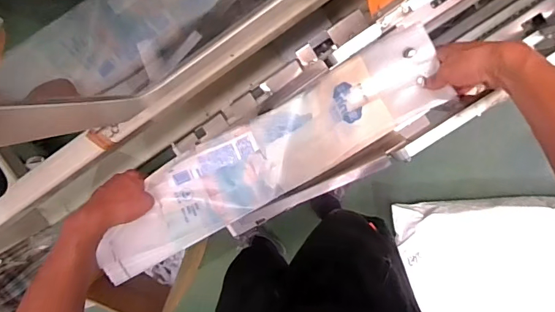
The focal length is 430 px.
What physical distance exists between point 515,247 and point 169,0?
109.3cm

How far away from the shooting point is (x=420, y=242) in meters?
1.334

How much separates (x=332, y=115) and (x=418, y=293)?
2.957 feet

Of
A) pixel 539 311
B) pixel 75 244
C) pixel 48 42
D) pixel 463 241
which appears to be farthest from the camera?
pixel 463 241

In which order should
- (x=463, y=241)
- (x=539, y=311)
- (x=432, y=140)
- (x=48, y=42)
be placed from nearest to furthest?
(x=432, y=140) → (x=48, y=42) → (x=539, y=311) → (x=463, y=241)

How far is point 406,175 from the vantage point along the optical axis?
1.404 meters

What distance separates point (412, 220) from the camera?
1353 millimetres

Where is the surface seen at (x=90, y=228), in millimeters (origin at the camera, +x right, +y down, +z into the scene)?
(-230, 90, 528)

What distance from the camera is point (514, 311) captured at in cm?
116.0

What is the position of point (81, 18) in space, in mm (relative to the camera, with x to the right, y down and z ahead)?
(-290, -202, 632)

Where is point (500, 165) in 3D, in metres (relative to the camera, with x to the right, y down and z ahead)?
(0.709, 0.031, 1.372)

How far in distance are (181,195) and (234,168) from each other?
3.65 inches

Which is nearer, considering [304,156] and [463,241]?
[304,156]

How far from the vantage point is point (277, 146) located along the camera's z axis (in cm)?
68.7

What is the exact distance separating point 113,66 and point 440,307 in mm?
1130

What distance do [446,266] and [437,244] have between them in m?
0.066

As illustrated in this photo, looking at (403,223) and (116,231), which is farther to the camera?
(403,223)

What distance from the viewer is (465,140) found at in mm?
1371

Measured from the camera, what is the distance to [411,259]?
4.407 feet

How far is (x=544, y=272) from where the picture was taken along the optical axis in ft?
3.706

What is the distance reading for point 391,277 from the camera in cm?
72.8

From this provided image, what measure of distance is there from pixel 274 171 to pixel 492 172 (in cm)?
98.1

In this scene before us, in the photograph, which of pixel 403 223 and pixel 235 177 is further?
pixel 403 223
